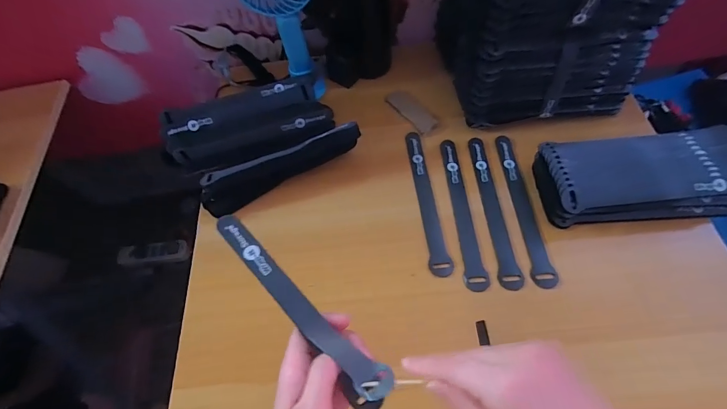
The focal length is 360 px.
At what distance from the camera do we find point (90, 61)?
2.035 feet

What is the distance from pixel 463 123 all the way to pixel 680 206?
266mm

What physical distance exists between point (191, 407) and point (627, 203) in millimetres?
512

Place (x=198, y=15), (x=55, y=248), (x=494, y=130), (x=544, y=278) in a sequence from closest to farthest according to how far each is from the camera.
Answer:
(x=544, y=278) < (x=494, y=130) < (x=198, y=15) < (x=55, y=248)

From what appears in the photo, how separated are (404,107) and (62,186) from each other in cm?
91.6

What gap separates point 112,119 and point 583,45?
1.111 meters

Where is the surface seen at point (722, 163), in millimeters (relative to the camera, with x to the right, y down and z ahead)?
(393, -44, 388)

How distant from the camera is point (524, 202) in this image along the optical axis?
1.415 ft

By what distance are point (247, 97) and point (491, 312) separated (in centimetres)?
41.9

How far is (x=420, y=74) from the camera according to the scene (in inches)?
22.42

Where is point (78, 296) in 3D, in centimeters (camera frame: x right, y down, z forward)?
(-71.7, 23.0, 89.4)

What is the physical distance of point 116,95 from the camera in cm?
69.1

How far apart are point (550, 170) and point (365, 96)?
292mm

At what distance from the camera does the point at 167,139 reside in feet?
1.525

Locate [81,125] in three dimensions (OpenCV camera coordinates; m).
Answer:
(-0.740, -0.207, 0.931)

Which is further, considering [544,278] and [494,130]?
[494,130]

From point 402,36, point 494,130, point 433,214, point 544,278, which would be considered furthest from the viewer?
point 402,36

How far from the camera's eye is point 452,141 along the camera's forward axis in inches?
19.29

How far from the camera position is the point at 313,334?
0.900 feet

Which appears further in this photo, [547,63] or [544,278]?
[547,63]

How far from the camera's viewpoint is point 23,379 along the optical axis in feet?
2.194

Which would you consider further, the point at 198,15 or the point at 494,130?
the point at 198,15

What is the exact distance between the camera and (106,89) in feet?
2.196
